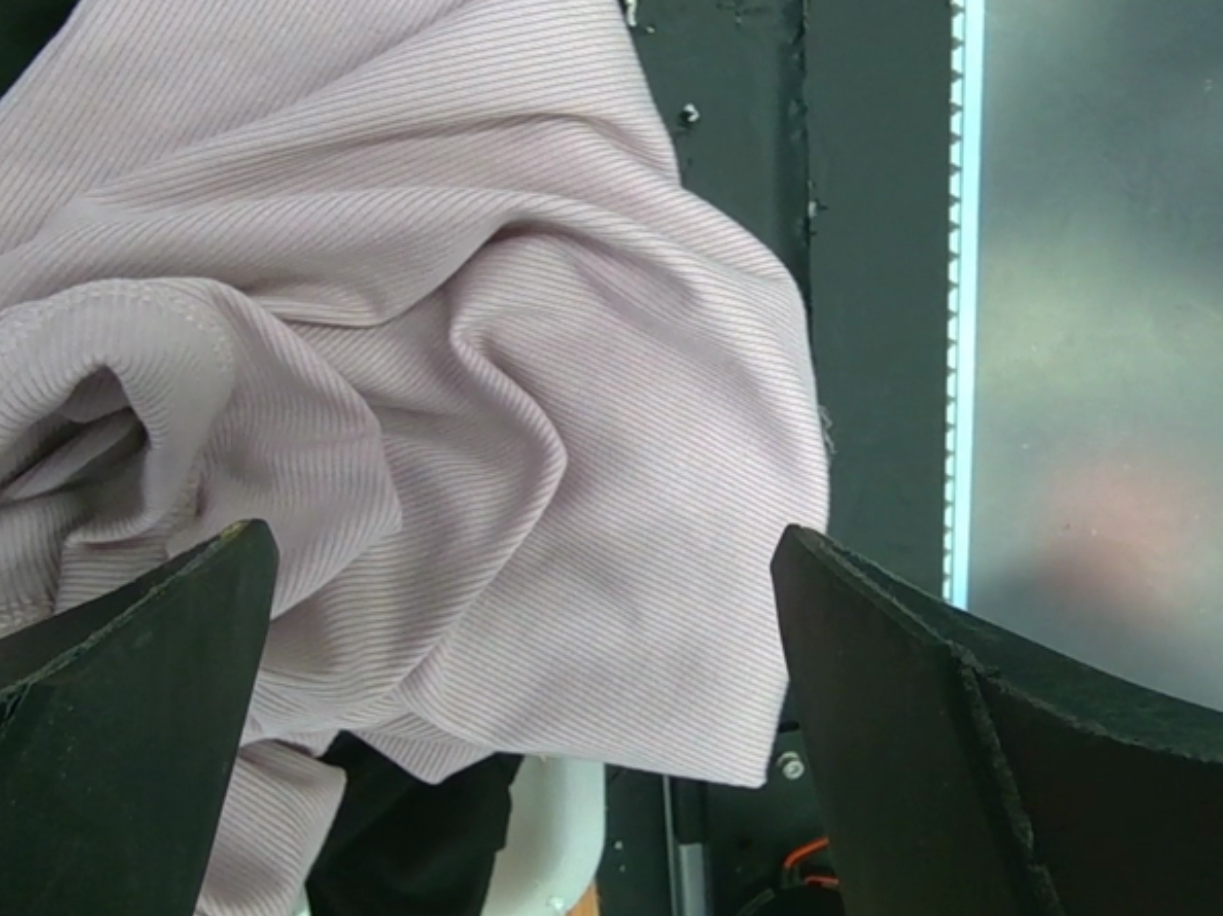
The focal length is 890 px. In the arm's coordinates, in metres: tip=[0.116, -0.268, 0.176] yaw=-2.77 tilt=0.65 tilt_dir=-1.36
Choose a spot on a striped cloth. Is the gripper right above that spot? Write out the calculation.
Striped cloth: pixel (305, 280)
Going straight down, the gripper lands at: (505, 489)
Gap right in the image ≈ -0.038 m
Gap up in the image ≈ 0.042 m
Image right, in the arm's axes = (cos(yaw), sin(yaw)) = (cos(-2.77), sin(-2.77)) = (-0.932, -0.363)
Image up, in the arm's axes = (-sin(yaw), cos(yaw)) = (0.363, -0.932)
Move = gap right × image right + gap up × image up = -0.038 × (-0.932, -0.363) + 0.042 × (0.363, -0.932) = (0.051, -0.025) m
Goal = tip + move = (0.116, -0.268) + (0.051, -0.025) = (0.167, -0.293) m
Length of the move = √(0.051² + (-0.025)²) = 0.057 m
Lined up (within 0.02 m)? 0.057 ≥ 0.02, so no
